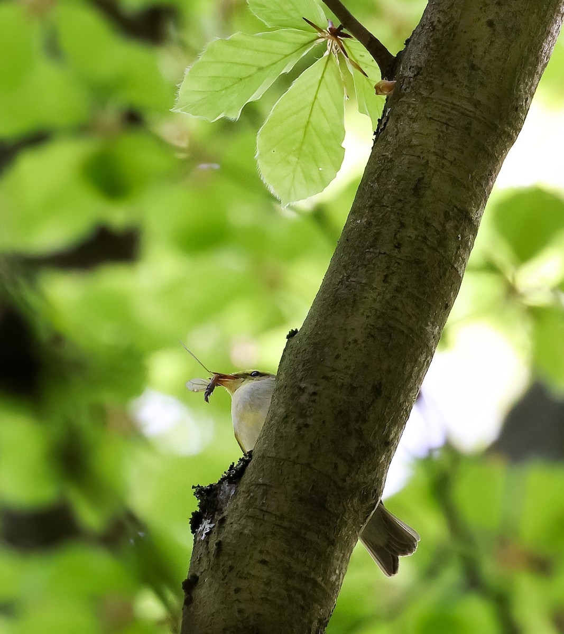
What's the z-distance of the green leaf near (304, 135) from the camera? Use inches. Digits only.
14.3
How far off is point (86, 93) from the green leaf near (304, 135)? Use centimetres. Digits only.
16.9
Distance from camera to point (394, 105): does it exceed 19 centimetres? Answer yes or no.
Yes
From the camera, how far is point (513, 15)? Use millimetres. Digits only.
338
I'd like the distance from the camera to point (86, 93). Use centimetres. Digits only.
48.1
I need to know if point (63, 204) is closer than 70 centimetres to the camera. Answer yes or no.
Yes
